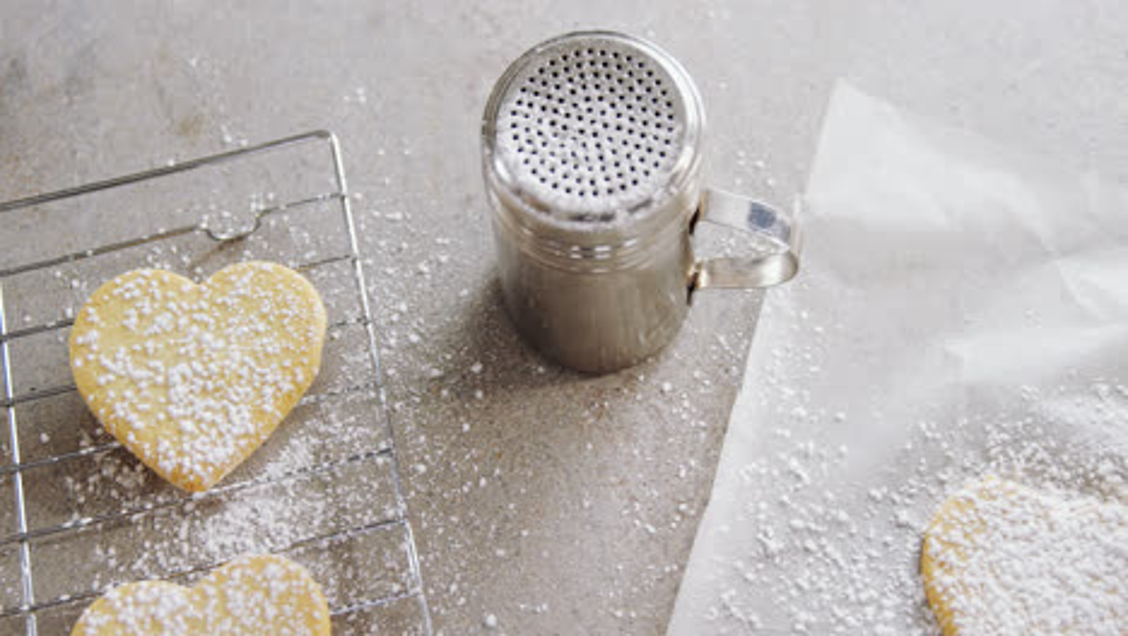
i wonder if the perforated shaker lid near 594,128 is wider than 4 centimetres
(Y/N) Y
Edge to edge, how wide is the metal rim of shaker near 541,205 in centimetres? ~6.7 centimetres
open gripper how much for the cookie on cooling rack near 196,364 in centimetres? ~6.9 centimetres
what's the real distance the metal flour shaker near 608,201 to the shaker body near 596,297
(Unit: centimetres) ~4.8 centimetres
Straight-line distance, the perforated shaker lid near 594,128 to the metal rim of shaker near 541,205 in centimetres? ~3.1 centimetres
